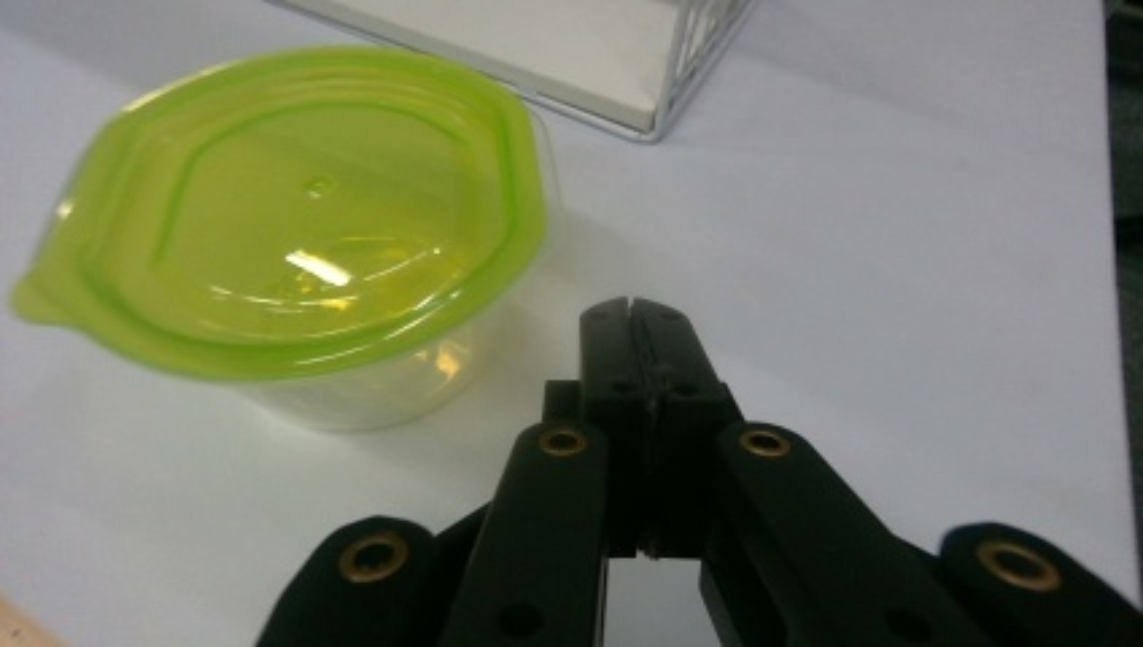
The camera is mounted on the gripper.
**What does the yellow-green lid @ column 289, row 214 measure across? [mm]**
roughly 103 millimetres

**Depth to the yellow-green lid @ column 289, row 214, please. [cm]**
roughly 13.4 centimetres

